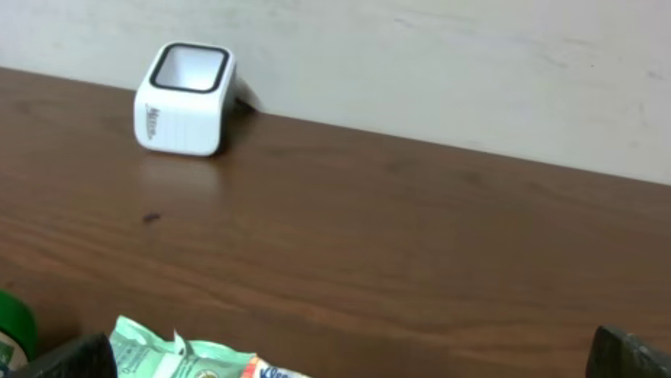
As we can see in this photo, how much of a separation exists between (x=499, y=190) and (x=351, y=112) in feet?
0.694

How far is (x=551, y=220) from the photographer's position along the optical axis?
48.2cm

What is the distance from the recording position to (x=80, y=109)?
0.569 metres

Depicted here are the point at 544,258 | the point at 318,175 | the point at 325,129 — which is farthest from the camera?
the point at 325,129

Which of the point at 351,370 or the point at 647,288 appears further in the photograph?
the point at 647,288

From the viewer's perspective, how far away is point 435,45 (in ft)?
1.831

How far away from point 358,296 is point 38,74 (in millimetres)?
568

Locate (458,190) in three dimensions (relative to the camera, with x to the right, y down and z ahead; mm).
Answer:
(135, 2, 513)

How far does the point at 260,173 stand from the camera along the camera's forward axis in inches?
19.34

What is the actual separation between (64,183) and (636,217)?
1.919 feet

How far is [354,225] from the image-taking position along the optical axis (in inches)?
16.93

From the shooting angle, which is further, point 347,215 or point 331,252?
point 347,215

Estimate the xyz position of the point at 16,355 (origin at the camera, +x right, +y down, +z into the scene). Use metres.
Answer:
(-0.152, 0.079, 0.223)

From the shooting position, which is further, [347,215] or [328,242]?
[347,215]

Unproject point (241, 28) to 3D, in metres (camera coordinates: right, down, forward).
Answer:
(-0.115, -0.198, 0.584)

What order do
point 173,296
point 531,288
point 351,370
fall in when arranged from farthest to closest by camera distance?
point 531,288
point 173,296
point 351,370

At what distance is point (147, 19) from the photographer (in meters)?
0.597

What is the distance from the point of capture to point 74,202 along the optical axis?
1.340 feet

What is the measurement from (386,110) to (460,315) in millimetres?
325

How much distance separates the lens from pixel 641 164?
1.928 ft

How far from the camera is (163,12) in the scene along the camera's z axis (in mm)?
590

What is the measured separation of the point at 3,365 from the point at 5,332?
18mm

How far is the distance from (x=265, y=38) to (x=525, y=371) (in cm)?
46.6
